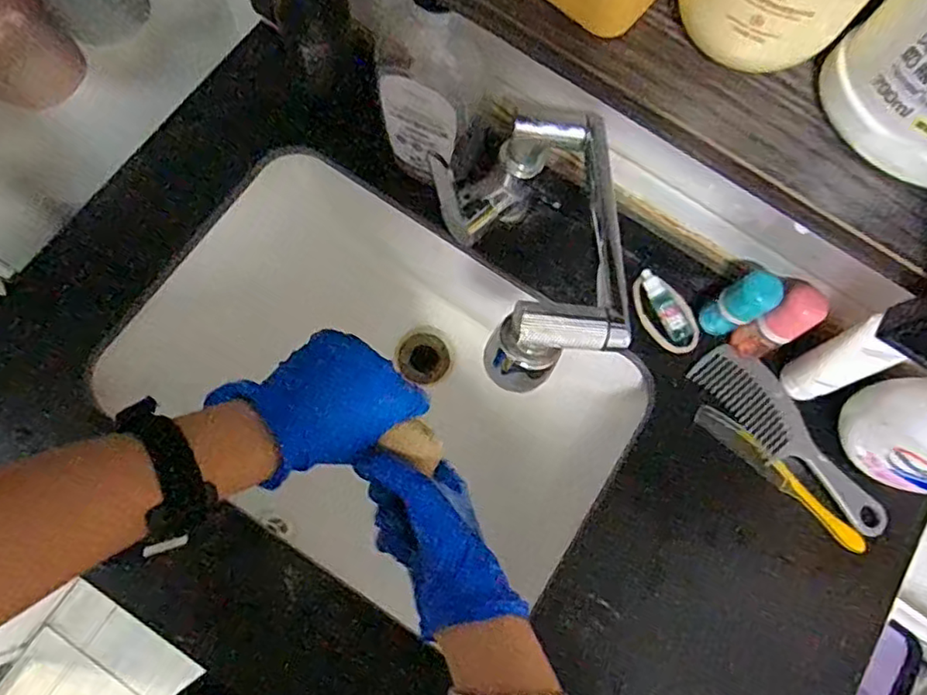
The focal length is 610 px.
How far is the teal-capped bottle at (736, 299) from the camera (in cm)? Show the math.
Edges: (700, 328), (781, 279)
Real span ≈ 8.3 cm
Span in pixels = √((781 - 700)² + (328 - 279)²) = 95 px
Depth = focal length × real span / span in pixels = 610 × 8.3 / 95 = 53.3 cm
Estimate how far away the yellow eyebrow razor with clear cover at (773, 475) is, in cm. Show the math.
Edges: (699, 406), (867, 549)
Real span ≈ 19.7 cm
Span in pixels = √((867 - 699)² + (549 - 406)²) = 221 px
Depth = focal length × real span / span in pixels = 610 × 19.7 / 221 = 54.4 cm
